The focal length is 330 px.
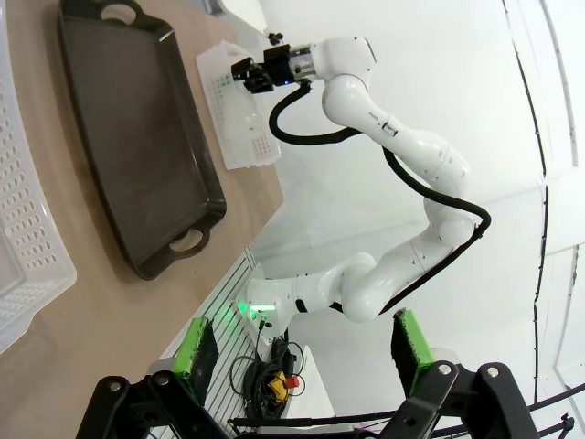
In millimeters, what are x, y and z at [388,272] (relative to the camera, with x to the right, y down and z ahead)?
(269, 136, 886)

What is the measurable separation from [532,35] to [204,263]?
181.3cm

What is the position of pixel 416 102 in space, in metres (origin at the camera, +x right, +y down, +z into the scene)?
(0.611, -0.590, 1.479)

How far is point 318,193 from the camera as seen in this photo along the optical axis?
1.838m

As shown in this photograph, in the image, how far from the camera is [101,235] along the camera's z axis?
349 mm

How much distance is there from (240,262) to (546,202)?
1.663 m

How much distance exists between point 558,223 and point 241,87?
1.853 metres

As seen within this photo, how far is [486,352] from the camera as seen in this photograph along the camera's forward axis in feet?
6.230

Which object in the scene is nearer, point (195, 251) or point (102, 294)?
point (102, 294)

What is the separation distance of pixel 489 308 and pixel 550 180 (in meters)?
0.865

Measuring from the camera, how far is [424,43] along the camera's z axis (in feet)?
4.384

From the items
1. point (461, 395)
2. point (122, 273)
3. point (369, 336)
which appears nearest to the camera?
point (461, 395)

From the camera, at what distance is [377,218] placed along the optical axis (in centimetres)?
182.7

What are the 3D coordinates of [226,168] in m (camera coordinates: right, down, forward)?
(-0.145, -0.120, 0.717)

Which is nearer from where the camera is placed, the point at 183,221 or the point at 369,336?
the point at 183,221

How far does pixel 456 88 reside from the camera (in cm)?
138.5

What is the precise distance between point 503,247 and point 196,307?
1741mm

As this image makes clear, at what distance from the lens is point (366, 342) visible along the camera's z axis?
6.549 feet

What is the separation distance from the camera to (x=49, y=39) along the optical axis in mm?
280

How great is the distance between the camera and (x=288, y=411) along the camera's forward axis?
3.403 ft

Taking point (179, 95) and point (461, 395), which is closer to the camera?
point (461, 395)

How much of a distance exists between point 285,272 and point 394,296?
3.909ft

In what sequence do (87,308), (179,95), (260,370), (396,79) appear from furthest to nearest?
1. (396,79)
2. (260,370)
3. (179,95)
4. (87,308)
